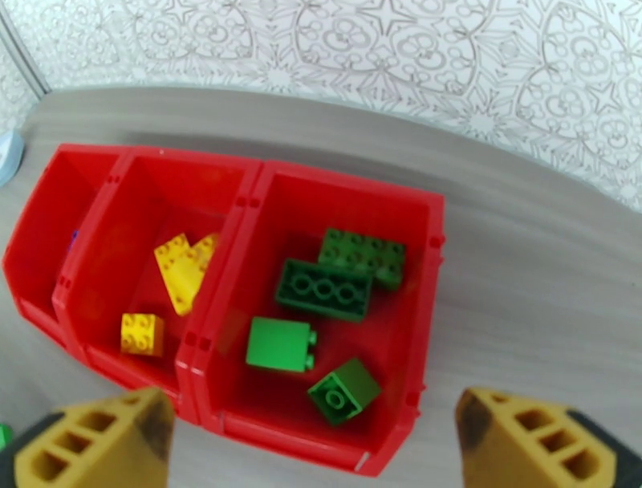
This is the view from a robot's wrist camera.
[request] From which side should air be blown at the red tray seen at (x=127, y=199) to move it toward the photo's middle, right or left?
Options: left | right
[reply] left
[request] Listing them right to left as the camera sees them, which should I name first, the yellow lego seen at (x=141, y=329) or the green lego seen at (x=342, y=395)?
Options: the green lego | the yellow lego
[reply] the green lego
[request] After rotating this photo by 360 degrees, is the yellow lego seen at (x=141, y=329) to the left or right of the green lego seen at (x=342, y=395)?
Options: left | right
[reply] left
